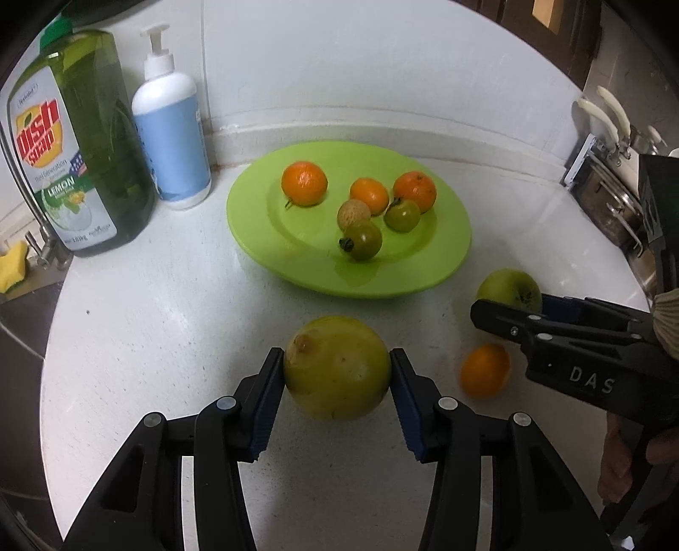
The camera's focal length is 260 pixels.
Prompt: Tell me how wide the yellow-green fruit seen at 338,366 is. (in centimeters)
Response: Just about 4.4 cm.

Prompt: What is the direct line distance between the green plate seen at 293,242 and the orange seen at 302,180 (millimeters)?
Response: Roughly 54 mm.

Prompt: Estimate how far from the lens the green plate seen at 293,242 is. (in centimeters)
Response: I'd estimate 19.4 cm.

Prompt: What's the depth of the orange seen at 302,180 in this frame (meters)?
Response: 0.200 m from the camera.

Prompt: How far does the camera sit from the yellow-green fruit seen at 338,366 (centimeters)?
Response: The yellow-green fruit seen at 338,366 sits about 9.4 cm away.

